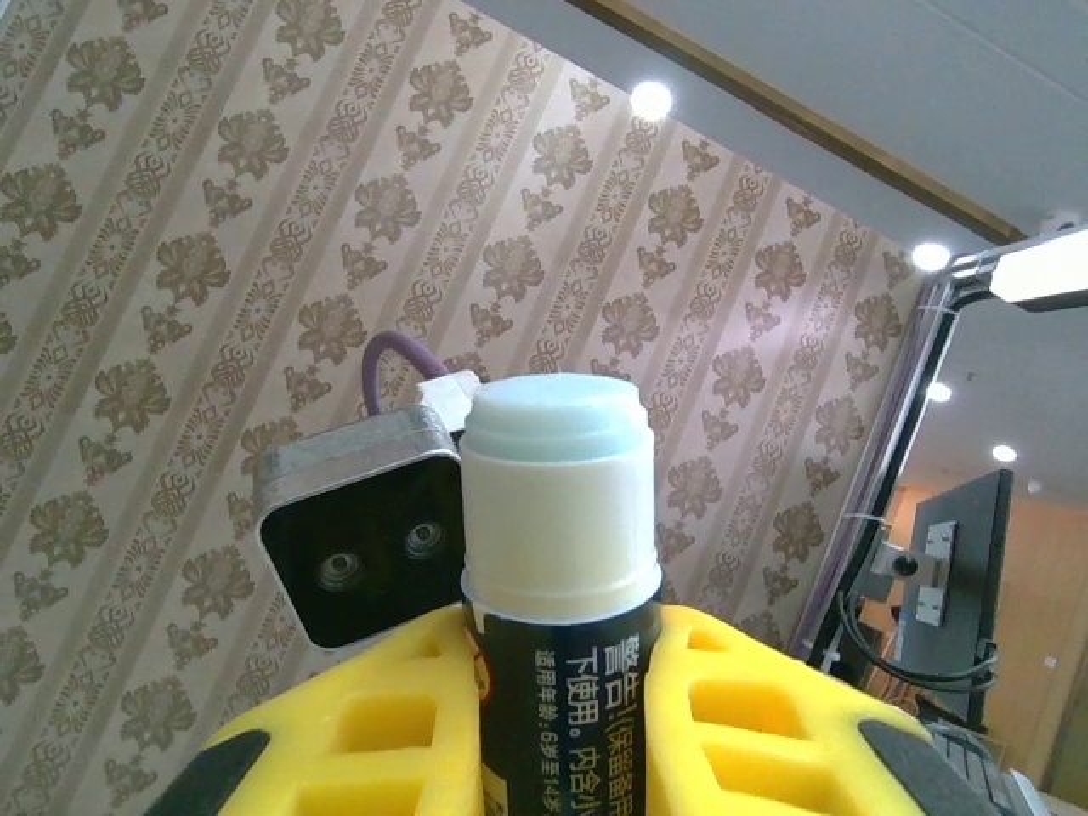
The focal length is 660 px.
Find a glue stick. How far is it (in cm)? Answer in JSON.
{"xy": [561, 582], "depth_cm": 7.3}
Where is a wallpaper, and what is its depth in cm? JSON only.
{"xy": [250, 186], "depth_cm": 64.7}
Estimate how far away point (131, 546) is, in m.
0.62
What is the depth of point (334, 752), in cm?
6.2
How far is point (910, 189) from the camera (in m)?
2.41
